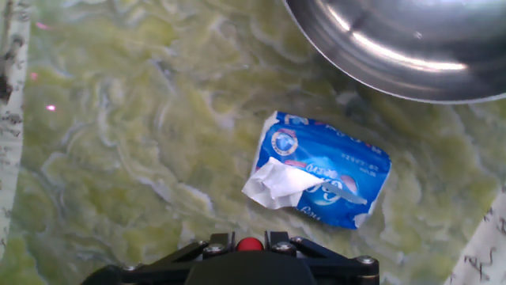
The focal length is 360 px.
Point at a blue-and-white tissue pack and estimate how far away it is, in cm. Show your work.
Location: (320, 171)
Edge pixels: (257, 152), (378, 193)
Size in the image = √((378 - 257)² + (193 - 152)²) = 128 px
Real size ≈ 14.2 cm
Distance = focal length · real size / size in the image = 360 · 14.2 / 128 = 39.9 cm
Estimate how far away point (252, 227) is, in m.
0.48
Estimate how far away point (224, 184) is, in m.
0.48
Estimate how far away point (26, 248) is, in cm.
57.2
